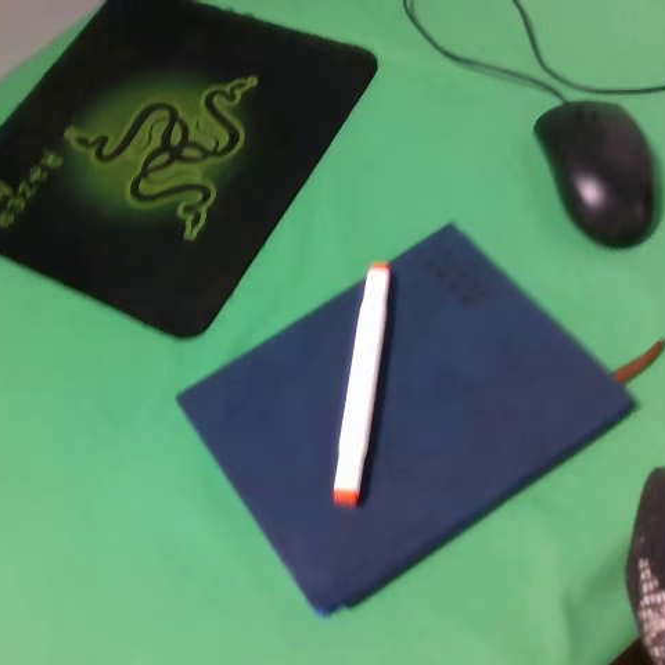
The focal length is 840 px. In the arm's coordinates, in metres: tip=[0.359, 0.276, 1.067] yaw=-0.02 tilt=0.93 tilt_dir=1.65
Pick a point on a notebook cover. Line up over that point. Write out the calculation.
Notebook cover: pixel (492, 395)
Where the gripper would land: below the image
Gap right in the image ≈ 0.094 m
Gap up in the image ≈ 0.172 m
Image right, in the arm's axes = (cos(yaw), sin(yaw)) = (cos(-0.02), sin(-0.02)) = (1.000, -0.020)
Image up, in the arm's axes = (-sin(yaw), cos(yaw)) = (0.020, 1.000)
Move = gap right · image right + gap up · image up = 0.094 · (1.000, -0.020) + 0.172 · (0.020, 1.000) = (0.097, 0.170) m
New position = tip + move = (0.359, 0.276) + (0.097, 0.170) = (0.456, 0.446) m
Distance to move = √(0.097² + 0.170²) = 0.196 m
Lined up before the move (within 0.02 m)? 0.196 ≥ 0.02, so no
